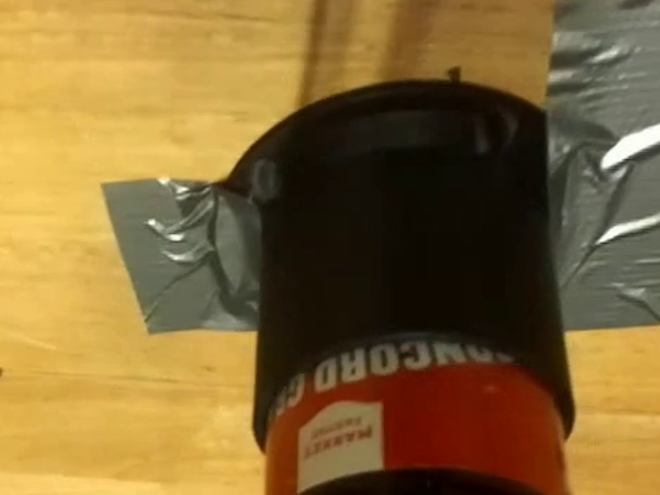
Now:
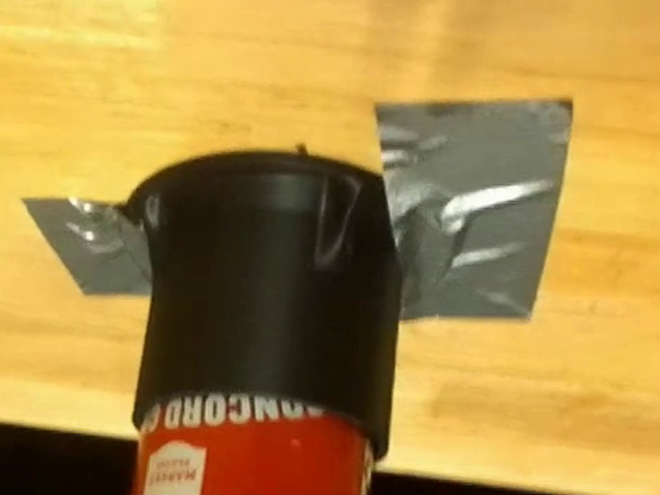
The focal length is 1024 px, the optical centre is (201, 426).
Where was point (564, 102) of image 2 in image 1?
out of view
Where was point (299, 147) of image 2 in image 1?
[452, 73]
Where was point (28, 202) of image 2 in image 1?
[108, 190]
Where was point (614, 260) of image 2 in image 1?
out of view
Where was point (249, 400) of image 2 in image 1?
[425, 345]
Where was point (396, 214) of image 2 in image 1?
[554, 158]
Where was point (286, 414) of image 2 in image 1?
[473, 358]
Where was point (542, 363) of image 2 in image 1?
out of view
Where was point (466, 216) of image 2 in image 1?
[629, 164]
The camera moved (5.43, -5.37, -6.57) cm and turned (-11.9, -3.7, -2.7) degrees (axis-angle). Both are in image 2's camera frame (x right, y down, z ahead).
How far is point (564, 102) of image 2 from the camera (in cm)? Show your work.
Same point in image 1: out of view, so can't triangulate
Depth ≈ 25.3 cm
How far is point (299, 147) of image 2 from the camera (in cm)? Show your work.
Same point in image 1: (452, 73)
Lens distortion: small
Without the rotation = (452, 73) rotated by (11.9, 3.7, 2.7) degrees = (577, -182)
Disparity in y = -182 - 147 = -329 px
Pixels from centre = -182 - 426 = -608 px
Depth = (focal length × move down - pixels from centre × move ahead) / disparity = (1024 × (-5.37) - (-608) × (-6.57)) / (-329) = (-5498.88 - 3994.56) / (-329) = -9493.44 / (-329) = 28.9 cm
